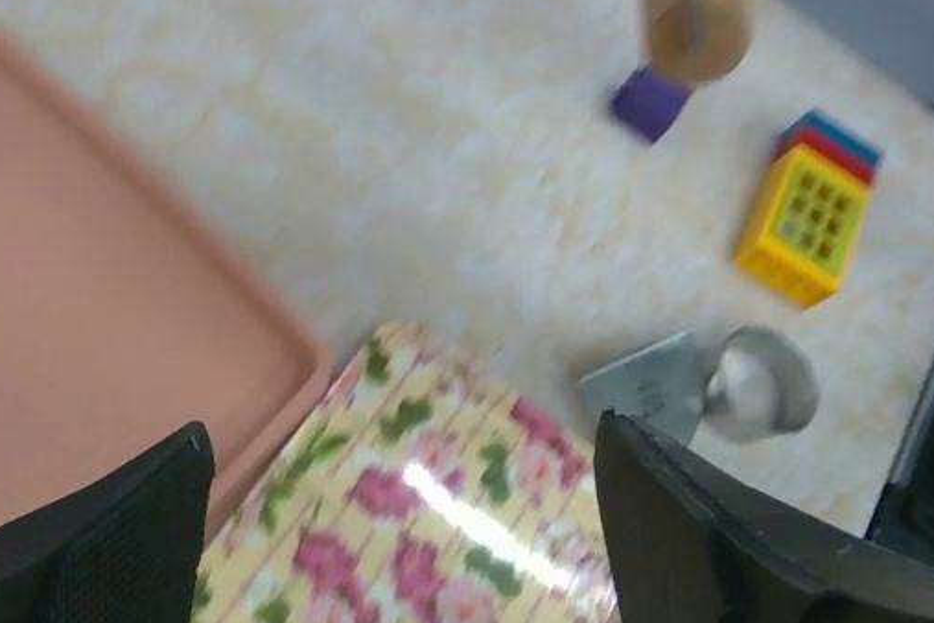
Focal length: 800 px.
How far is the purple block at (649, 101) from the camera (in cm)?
56.8
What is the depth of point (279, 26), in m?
0.532
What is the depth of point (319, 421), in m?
0.440
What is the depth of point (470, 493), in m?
0.453
